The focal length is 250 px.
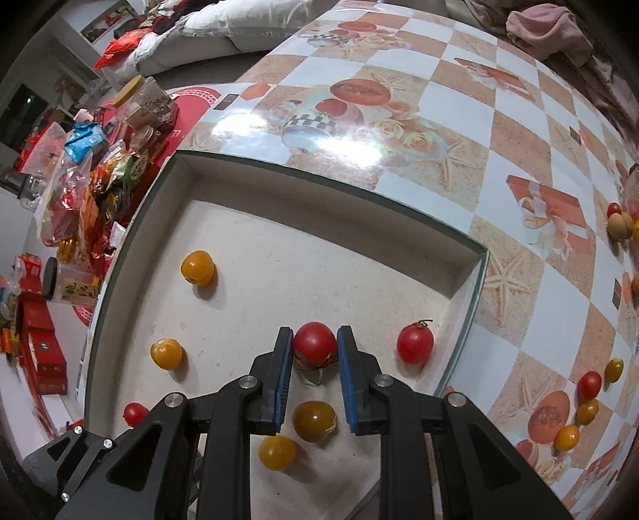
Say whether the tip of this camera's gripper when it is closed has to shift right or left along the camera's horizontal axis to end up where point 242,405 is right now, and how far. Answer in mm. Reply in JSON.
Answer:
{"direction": "left", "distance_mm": 23}

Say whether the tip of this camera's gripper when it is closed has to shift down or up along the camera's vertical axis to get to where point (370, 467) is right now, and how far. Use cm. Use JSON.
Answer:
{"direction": "down", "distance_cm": 7.8}

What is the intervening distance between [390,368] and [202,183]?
0.608 ft

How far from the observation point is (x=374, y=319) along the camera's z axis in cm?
12.8

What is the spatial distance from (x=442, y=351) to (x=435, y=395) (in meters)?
0.02

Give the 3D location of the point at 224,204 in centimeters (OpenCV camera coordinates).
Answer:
(-6.4, -4.9, 16.3)

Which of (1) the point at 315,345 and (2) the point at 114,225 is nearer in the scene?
(1) the point at 315,345

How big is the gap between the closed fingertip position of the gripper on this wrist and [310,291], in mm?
28

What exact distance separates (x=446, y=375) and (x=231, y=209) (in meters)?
0.16

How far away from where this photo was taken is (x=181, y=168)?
156 mm

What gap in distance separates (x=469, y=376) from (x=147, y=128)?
2.382ft

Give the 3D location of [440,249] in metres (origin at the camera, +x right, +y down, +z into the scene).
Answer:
(0.066, -0.012, 0.116)

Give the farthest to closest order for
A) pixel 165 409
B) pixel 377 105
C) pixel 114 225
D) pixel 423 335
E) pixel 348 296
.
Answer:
1. pixel 114 225
2. pixel 377 105
3. pixel 348 296
4. pixel 423 335
5. pixel 165 409

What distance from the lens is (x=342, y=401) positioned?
0.398 ft

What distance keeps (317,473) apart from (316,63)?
1.141 feet

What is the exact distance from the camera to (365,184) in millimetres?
148

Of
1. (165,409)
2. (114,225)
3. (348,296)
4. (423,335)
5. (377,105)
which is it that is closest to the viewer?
(165,409)

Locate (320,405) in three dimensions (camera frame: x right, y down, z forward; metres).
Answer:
(0.004, 0.065, 0.110)

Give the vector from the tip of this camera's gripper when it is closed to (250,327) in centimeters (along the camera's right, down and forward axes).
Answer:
(-3.8, -0.4, 1.0)

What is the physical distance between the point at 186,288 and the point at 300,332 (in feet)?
0.30

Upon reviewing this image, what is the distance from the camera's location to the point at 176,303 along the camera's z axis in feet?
0.50

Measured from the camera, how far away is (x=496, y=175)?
0.13 meters

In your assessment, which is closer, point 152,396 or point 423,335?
point 423,335

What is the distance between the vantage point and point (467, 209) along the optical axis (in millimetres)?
131

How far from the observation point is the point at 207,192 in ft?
0.56

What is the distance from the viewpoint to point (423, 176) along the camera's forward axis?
0.14 m

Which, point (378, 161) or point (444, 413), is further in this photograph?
point (378, 161)
